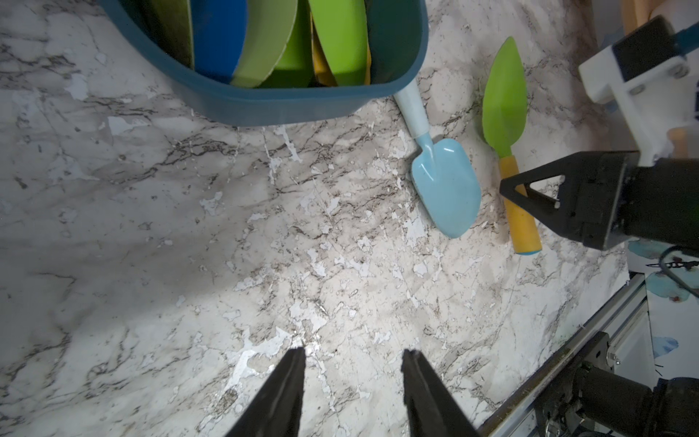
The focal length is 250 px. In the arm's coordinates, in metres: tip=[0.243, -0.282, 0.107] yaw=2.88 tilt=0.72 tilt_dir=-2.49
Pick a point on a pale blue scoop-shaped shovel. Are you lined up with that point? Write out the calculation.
Pale blue scoop-shaped shovel: at (446, 186)
Spot straight below the gripper: (290, 306)
Gap right in the picture ≈ 0.146 m
Gap up in the picture ≈ 0.095 m
Picture right, in the arm's axes = (cos(yaw), sin(yaw)) = (cos(2.88), sin(2.88)) = (-0.966, 0.259)
Picture up, in the arm's axes = (-sin(yaw), cos(yaw)) = (-0.259, -0.966)
Move = gap right × picture right + gap up × picture up = 0.146 × (-0.966, 0.259) + 0.095 × (-0.259, -0.966) = (-0.166, -0.054) m
Target = tip + move = (0.243, -0.282) + (-0.166, -0.054) = (0.077, -0.336) m
Length of the move = √((-0.166)² + (-0.054)²) = 0.175 m
Lined up (within 0.02 m)? 0.175 ≥ 0.02, so no
